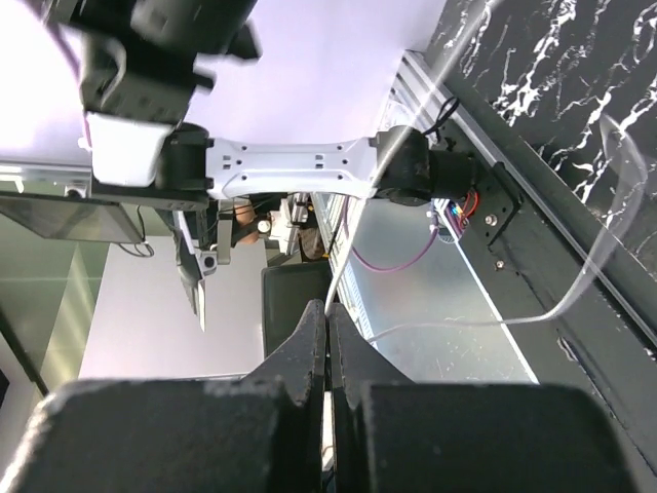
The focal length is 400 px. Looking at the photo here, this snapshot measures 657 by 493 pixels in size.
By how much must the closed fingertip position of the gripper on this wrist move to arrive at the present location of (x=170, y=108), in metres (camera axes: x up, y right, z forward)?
(0.102, -0.092, 0.082)

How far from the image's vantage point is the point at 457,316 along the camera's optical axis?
1.854 feet

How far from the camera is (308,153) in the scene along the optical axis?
46.2 centimetres

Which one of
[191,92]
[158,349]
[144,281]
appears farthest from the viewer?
[144,281]

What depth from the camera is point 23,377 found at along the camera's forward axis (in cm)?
271.7

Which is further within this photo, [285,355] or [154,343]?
[154,343]

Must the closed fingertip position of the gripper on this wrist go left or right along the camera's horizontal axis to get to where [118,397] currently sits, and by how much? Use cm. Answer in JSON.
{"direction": "left", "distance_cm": 1.6}

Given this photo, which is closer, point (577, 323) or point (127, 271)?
point (577, 323)

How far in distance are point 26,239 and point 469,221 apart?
8.058 ft

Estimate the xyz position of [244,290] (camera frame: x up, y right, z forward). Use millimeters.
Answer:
(-227, -509, 2335)

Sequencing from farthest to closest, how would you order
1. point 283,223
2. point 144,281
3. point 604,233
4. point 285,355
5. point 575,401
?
1. point 144,281
2. point 283,223
3. point 604,233
4. point 285,355
5. point 575,401

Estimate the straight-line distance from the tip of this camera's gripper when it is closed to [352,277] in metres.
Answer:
0.81

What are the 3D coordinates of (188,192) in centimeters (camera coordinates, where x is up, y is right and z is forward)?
(6.5, -16.2, 45.0)

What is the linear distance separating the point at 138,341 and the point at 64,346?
111.1cm

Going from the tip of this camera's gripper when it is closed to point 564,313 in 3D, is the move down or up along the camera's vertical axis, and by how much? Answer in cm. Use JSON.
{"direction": "down", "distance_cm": 4.3}

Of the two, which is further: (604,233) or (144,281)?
(144,281)

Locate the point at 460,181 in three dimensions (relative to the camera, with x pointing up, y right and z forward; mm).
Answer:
(88, 162, 508)

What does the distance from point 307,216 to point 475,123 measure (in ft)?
3.21

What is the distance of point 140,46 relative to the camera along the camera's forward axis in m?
0.19

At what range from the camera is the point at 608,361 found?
0.35 meters

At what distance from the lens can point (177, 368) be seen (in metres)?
2.03

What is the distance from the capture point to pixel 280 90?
726mm

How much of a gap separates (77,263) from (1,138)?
6.480 feet

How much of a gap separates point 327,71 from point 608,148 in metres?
0.50

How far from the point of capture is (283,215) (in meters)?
1.54

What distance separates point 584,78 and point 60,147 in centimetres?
76.9

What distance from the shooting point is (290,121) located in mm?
776
